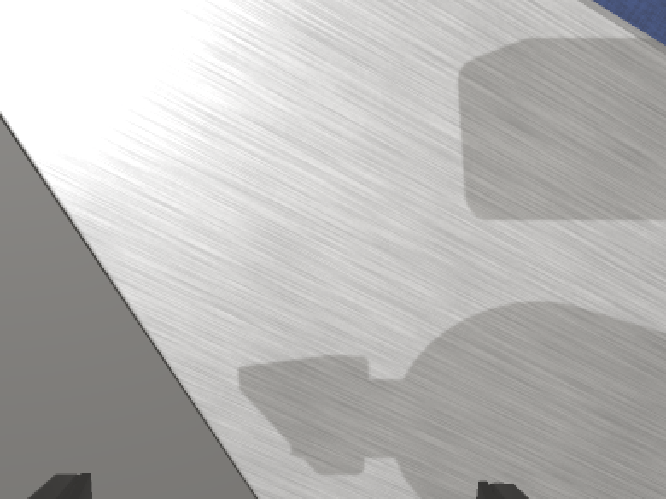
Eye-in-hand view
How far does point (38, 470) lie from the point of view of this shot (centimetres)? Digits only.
16.7
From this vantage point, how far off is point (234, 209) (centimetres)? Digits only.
15.1
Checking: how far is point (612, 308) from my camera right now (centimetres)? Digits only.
16.8
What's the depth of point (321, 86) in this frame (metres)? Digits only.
0.144
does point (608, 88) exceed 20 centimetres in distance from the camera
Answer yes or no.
no
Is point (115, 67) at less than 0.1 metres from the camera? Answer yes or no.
no
